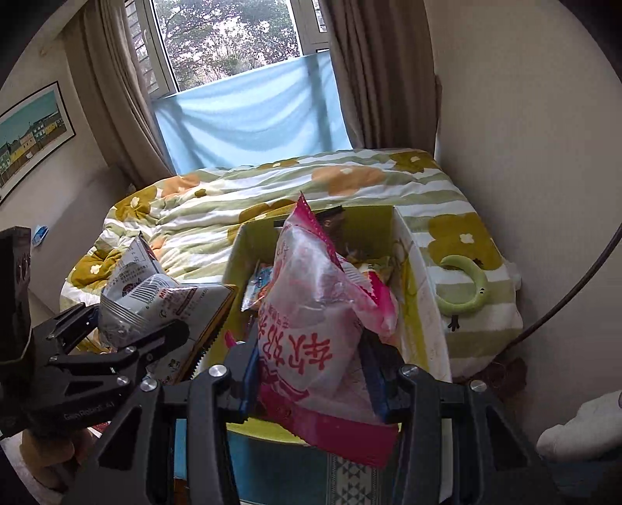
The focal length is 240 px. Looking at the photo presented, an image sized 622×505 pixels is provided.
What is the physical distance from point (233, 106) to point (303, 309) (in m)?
1.62

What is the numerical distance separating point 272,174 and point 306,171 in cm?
19.1

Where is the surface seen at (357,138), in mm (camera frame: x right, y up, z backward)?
(275, 764, -1273)

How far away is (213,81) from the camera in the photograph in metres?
1.09

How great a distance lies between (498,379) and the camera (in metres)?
0.52

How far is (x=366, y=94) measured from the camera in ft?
3.42

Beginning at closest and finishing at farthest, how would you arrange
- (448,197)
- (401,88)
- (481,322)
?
1. (481,322)
2. (448,197)
3. (401,88)

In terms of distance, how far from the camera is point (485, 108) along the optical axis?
610 mm

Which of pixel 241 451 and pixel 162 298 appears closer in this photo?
pixel 162 298

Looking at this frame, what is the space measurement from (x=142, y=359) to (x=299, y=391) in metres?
0.08

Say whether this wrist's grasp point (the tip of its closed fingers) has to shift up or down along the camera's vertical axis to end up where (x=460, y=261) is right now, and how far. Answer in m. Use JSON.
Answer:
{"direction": "up", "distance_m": 0.051}

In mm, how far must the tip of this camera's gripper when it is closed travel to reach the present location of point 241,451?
286

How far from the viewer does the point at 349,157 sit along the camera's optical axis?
3.818 ft

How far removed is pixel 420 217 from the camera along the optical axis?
771 millimetres

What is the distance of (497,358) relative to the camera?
0.55 meters

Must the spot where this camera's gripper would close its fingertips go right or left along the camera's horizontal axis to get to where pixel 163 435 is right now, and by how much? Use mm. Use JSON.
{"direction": "left", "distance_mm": 47}

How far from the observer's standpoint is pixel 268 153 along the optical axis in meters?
1.48

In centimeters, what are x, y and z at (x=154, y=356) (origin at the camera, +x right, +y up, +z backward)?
(-8.3, -4.8, -10.0)

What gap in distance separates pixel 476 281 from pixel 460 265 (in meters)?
0.07

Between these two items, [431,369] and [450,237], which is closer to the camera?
[431,369]

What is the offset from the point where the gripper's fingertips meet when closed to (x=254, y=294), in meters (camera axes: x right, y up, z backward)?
(-0.082, -0.003, -0.203)

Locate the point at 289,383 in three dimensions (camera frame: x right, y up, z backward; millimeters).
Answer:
(-9, -48, -90)

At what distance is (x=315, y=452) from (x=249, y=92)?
1660 mm

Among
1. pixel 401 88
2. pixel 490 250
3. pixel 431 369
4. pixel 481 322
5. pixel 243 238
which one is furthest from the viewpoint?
pixel 401 88

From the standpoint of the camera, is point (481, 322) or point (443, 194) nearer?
point (481, 322)

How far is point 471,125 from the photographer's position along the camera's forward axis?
30.07 inches

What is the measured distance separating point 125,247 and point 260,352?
4.138ft
